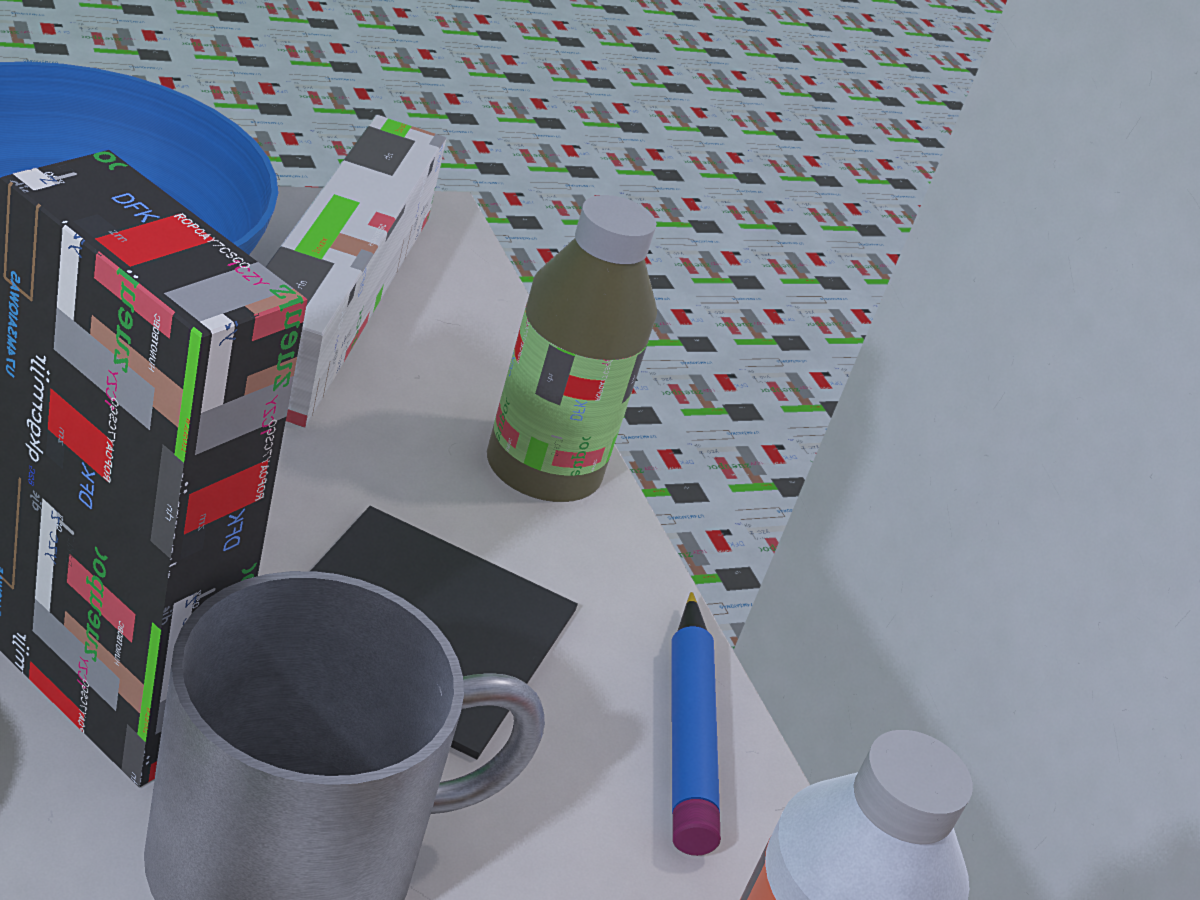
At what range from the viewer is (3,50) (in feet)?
8.184

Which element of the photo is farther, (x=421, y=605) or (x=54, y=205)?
(x=421, y=605)

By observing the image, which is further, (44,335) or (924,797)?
(44,335)

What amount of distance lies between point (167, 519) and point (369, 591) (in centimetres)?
7.1

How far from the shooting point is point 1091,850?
93.8cm

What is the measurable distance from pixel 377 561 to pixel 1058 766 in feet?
1.579

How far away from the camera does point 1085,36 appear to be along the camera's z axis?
0.918 m

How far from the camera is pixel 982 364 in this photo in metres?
1.007

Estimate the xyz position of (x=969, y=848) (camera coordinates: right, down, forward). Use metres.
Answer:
(0.227, 0.245, 1.036)

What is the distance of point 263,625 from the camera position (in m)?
0.526

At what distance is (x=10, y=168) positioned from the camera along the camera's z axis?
78.5 centimetres

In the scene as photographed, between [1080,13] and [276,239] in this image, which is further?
[1080,13]

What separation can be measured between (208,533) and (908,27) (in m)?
3.263

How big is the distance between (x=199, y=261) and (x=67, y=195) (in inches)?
1.77

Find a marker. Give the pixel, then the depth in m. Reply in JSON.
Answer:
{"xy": [694, 736], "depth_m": 0.607}

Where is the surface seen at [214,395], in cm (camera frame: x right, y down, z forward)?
(-10.5, -1.5, 46.0)

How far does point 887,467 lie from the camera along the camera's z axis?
1.098 metres

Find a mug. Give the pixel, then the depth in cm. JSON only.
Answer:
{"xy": [314, 713], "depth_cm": 55.7}

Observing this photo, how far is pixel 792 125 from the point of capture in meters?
2.998
